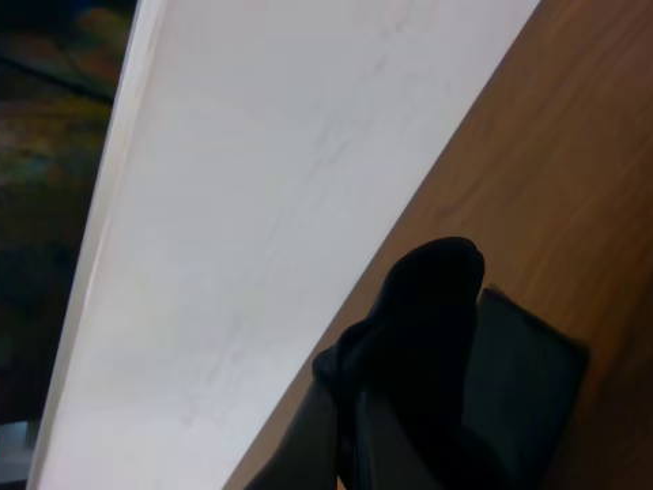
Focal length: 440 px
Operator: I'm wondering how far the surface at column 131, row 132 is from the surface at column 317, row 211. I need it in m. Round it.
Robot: Around 0.24 m.
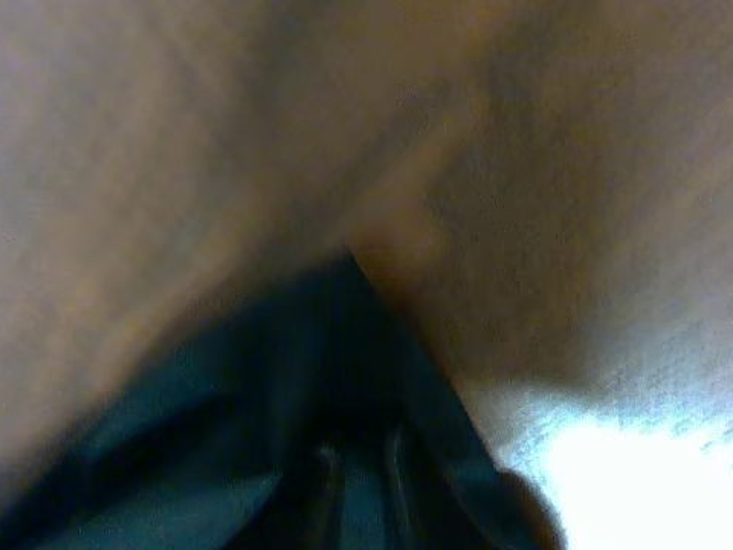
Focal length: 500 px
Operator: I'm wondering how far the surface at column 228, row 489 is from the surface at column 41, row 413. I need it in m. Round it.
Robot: Around 0.06 m.
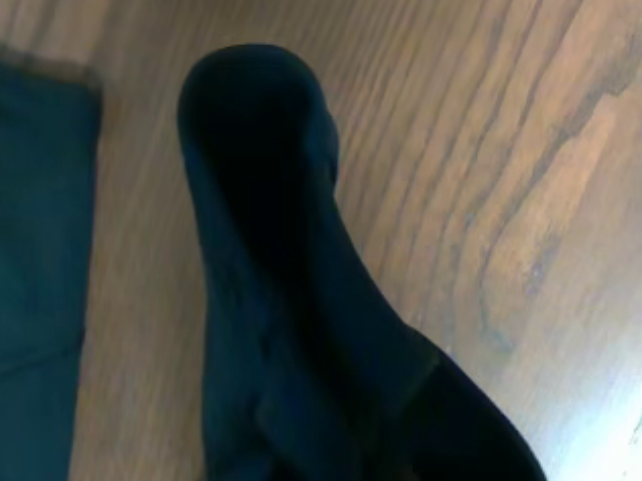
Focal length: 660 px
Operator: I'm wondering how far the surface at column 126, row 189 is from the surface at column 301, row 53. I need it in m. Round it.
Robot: Around 0.09 m.
